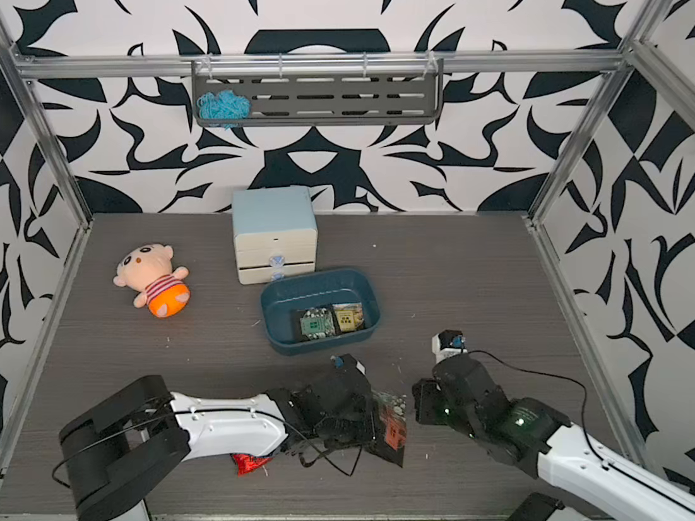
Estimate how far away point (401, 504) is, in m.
0.803
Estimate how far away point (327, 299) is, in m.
1.057
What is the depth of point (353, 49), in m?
0.945
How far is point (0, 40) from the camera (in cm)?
88.5
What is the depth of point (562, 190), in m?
1.166
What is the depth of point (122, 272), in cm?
102.8
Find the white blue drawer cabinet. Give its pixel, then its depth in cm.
(276, 228), 98.6 cm
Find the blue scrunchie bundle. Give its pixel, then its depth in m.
(227, 103), 0.925 m
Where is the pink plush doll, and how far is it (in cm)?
(149, 270), 102.0 cm
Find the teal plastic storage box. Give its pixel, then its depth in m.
(329, 306), 1.042 m
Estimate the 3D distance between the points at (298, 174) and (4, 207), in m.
0.637
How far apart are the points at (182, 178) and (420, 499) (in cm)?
86.4
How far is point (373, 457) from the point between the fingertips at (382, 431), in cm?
5.7
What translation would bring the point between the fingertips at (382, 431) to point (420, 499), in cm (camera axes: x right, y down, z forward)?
6.2, 10.9, -1.9
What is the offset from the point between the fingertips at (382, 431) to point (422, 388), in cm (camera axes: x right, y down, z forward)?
4.4, -9.9, -9.2
